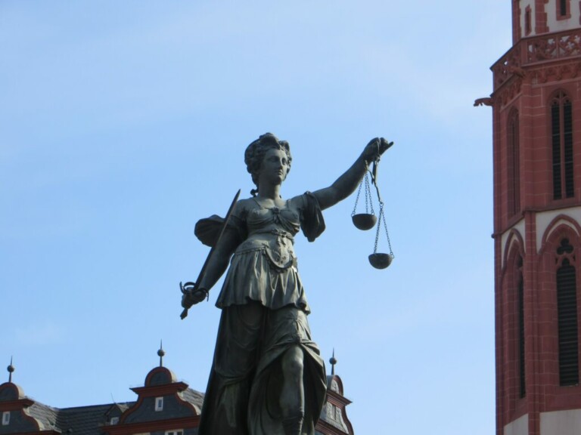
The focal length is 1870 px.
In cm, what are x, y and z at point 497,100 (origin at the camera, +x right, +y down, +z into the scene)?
(835, -475, 7544)

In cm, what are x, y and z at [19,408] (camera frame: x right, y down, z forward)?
(-755, 531, 5200)

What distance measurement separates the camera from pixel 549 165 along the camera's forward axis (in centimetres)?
7288

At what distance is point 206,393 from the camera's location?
487 inches

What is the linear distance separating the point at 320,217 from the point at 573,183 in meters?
60.7

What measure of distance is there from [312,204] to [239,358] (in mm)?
1287

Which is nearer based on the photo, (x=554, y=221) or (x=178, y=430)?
(x=178, y=430)

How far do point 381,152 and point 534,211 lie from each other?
59757mm

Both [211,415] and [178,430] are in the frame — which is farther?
[178,430]

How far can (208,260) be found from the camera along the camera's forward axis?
12.7 m

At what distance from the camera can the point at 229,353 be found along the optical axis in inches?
485

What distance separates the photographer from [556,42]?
7312 cm

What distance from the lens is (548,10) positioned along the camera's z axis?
74.8 metres

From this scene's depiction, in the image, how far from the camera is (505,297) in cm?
7356

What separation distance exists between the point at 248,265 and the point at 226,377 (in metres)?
0.75

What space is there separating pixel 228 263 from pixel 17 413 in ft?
132

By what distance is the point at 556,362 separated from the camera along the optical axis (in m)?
70.1

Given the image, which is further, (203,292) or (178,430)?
(178,430)

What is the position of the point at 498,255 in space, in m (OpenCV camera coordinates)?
(8.36, 1.53, 74.94)

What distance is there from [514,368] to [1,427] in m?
26.2

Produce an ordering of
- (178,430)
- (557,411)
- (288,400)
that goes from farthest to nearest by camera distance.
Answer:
(557,411) > (178,430) > (288,400)

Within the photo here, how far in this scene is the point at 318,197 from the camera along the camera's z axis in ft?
42.5

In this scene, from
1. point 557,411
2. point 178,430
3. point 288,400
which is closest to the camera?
point 288,400
